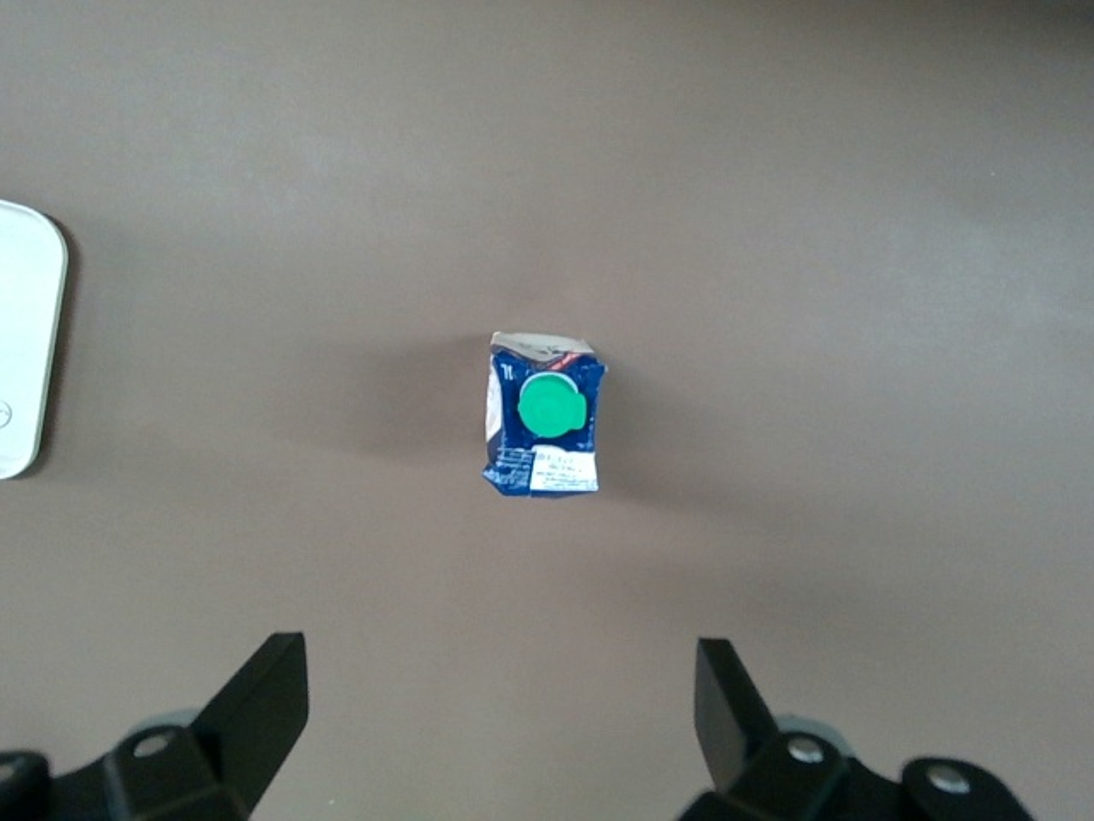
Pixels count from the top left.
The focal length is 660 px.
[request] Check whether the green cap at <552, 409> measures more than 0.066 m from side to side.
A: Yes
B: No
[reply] B
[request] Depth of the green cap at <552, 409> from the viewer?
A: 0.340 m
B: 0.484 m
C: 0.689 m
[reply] A
